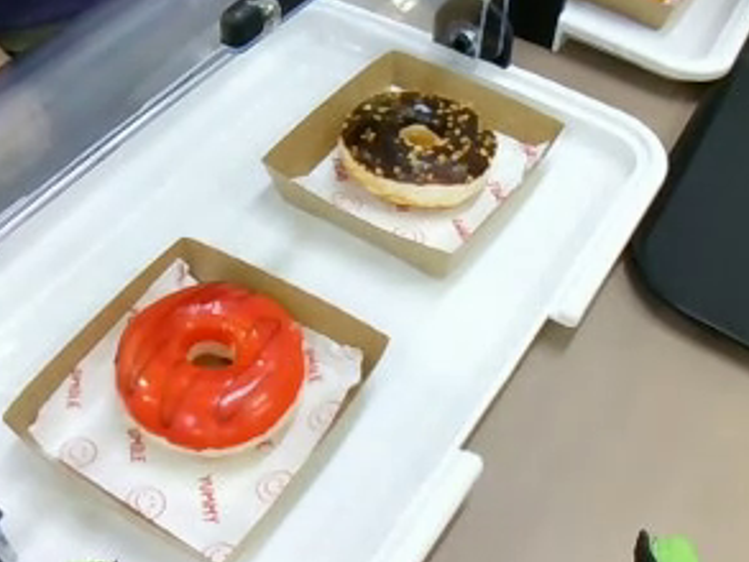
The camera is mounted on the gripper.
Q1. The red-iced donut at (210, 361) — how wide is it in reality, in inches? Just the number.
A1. 3

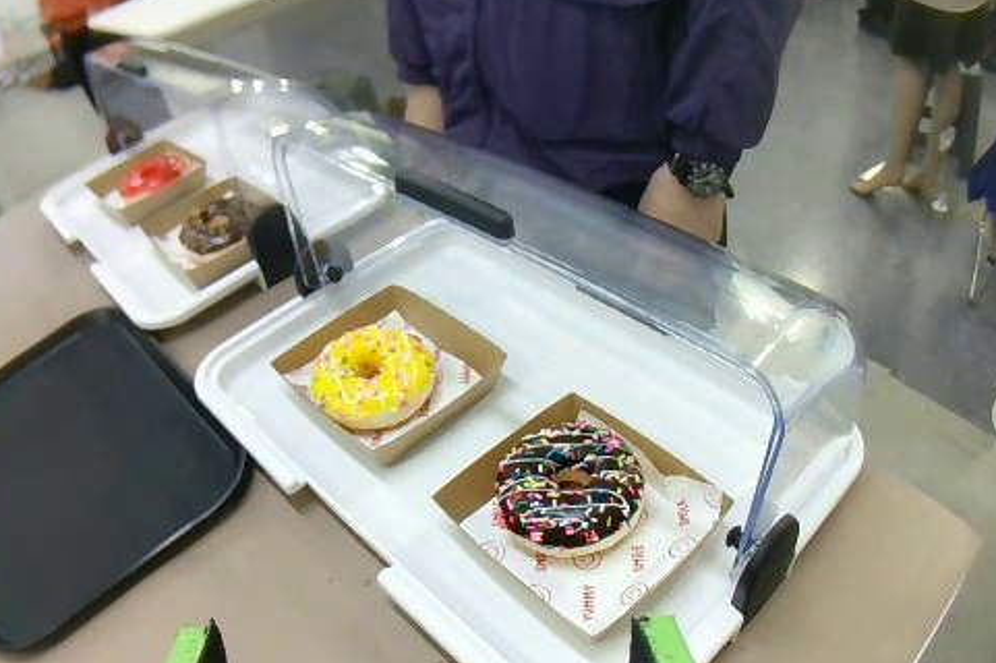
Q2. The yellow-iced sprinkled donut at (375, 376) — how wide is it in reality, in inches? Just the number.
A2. 4

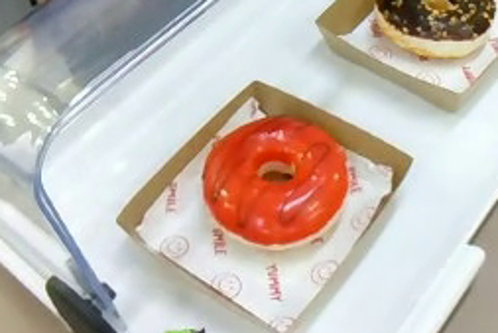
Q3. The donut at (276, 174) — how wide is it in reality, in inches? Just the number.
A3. 3

